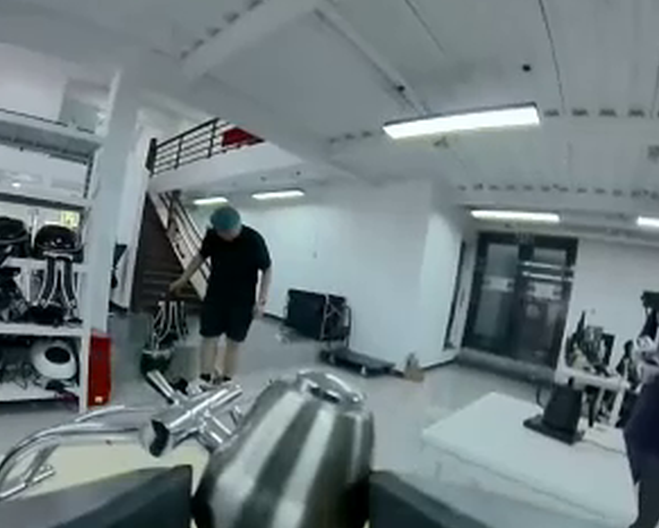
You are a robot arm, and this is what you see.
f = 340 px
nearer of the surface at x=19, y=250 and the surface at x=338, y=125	The surface at x=19, y=250.
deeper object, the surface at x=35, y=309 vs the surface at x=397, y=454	The surface at x=397, y=454.
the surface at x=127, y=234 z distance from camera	463 centimetres.
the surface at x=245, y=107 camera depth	338 centimetres.
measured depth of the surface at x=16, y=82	510 centimetres.
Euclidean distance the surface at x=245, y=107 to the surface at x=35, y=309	275 centimetres.
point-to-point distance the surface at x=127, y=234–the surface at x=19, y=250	328 centimetres.
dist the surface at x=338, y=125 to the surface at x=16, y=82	710 centimetres.
